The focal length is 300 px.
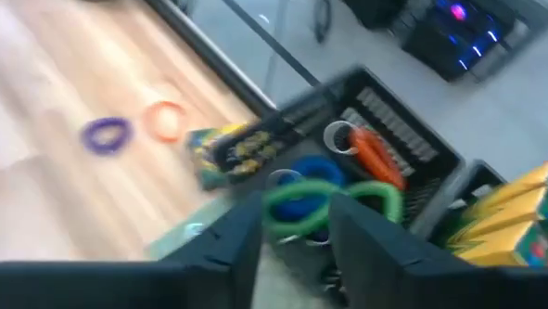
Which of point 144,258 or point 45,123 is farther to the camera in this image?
point 45,123

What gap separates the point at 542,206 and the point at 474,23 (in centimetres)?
221.2

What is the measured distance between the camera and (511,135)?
6.439 feet

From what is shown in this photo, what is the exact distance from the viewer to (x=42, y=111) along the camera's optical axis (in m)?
0.362

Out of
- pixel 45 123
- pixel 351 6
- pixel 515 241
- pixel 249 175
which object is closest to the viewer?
pixel 515 241

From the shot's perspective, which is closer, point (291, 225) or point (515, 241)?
point (515, 241)

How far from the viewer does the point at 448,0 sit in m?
1.892

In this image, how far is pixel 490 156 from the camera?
1800 mm

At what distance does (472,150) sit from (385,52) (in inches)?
33.72

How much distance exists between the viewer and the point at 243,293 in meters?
0.072

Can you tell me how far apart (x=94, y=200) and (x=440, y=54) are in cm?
228.6

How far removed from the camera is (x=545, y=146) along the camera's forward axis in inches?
78.42

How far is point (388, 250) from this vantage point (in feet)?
0.218

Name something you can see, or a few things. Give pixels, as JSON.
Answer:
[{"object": "blue ring", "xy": [306, 173]}, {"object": "green ring", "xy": [378, 200]}]

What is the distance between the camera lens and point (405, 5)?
85.80 inches

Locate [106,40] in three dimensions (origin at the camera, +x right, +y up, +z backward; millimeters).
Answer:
(-250, 170, -442)

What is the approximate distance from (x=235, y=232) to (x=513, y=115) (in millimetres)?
2641

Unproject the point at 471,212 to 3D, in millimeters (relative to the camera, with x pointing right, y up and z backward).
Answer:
(126, -37, -189)
